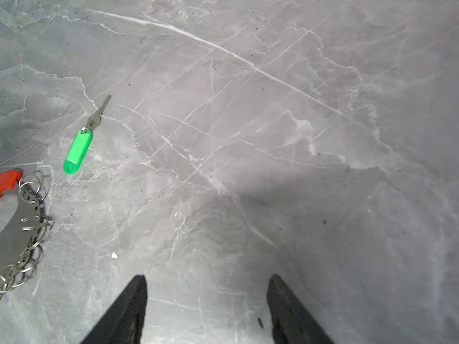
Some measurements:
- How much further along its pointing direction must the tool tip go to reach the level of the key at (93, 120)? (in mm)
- Close to 163 mm.
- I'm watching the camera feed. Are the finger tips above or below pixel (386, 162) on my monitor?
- The finger tips appear below pixel (386, 162) in the image.
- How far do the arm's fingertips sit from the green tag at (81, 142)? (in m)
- It measures 0.20 m.
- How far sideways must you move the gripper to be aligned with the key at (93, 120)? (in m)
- I'd say 0.12 m to the left.
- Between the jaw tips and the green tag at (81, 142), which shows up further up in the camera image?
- The green tag at (81, 142) is further up in the camera image.
